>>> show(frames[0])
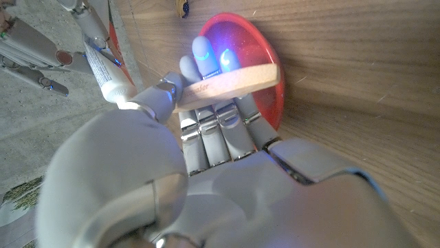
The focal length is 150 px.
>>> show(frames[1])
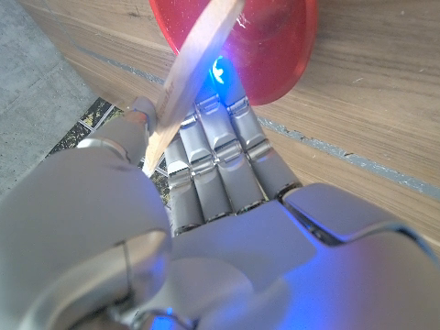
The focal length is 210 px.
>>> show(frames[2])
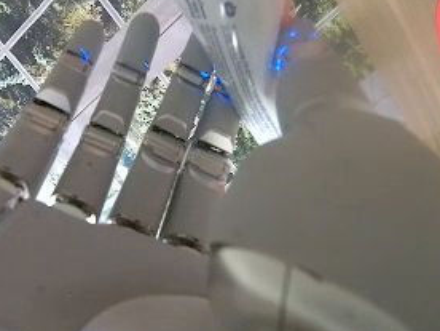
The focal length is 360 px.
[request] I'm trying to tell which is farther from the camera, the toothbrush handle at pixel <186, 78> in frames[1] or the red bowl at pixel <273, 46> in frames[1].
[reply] The red bowl.
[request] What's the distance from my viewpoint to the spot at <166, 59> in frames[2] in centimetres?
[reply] 61.2 cm.
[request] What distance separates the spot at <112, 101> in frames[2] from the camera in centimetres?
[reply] 12.1 cm.
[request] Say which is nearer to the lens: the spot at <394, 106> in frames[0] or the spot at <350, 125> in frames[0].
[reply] The spot at <394, 106> in frames[0].
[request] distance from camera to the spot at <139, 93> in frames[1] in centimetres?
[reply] 57.1 cm.
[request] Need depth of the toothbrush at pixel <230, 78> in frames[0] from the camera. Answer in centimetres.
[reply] 11.2 cm.
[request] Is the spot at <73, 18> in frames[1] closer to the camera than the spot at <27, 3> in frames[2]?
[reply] Yes.
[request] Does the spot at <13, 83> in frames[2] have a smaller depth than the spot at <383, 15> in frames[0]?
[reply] No.
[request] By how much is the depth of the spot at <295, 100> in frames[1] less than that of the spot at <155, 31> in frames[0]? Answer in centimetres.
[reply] 21.1 cm.
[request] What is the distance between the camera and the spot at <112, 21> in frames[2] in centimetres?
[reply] 58.3 cm.
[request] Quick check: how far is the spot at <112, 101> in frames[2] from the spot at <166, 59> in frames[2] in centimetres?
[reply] 51.7 cm.
